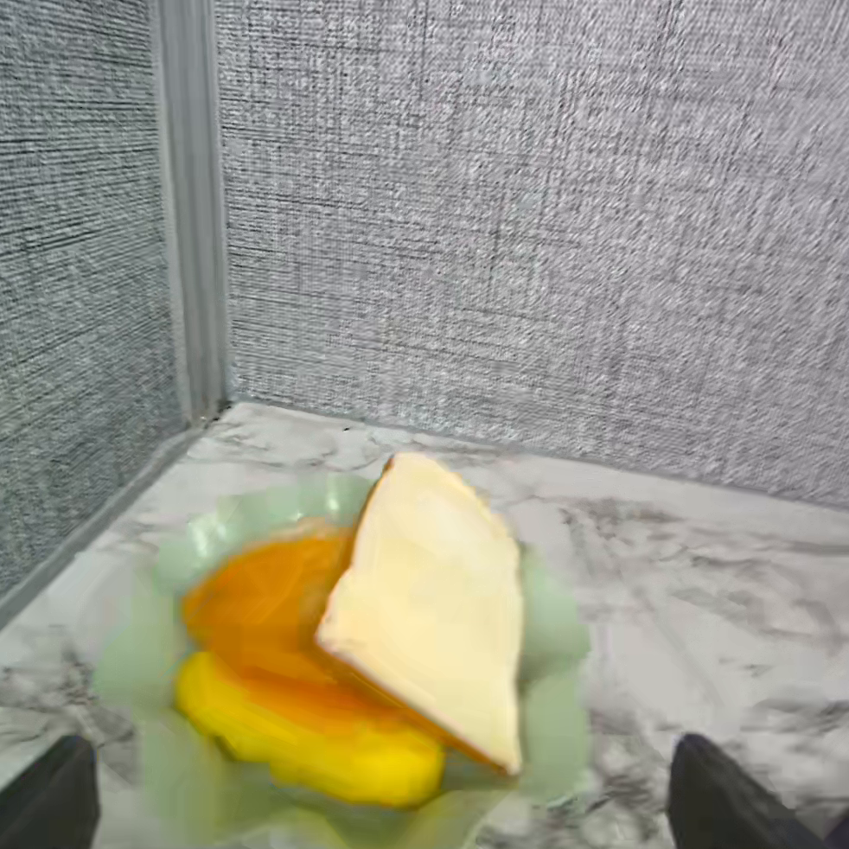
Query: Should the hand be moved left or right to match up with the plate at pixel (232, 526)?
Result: The lateral correction needed for the plate at pixel (232, 526) is to the left.
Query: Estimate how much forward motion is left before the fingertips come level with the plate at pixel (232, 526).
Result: The along-axis distance from the fingertips to the plate at pixel (232, 526) works out to 226 mm.
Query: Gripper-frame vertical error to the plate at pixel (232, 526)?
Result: In the tool frame, the vertical correction needed to align with the plate at pixel (232, 526) is 117 mm down.
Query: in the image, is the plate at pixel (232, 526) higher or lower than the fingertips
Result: In the image, the plate at pixel (232, 526) appears higher than the fingertips.
